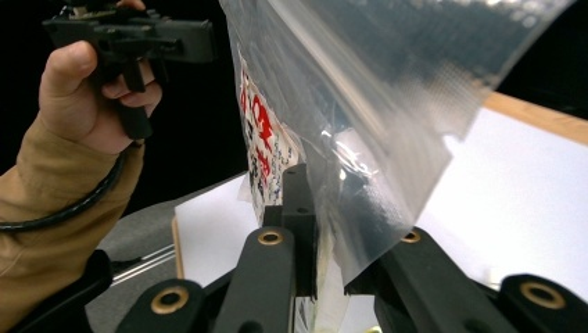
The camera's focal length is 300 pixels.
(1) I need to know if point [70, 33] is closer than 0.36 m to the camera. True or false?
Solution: true
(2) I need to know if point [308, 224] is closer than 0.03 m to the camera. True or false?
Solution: false
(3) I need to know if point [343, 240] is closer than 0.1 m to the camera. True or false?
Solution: true
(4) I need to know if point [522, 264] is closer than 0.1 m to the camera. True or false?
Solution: false
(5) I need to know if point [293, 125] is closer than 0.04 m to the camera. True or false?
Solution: false
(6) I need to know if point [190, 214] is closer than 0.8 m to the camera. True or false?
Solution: true
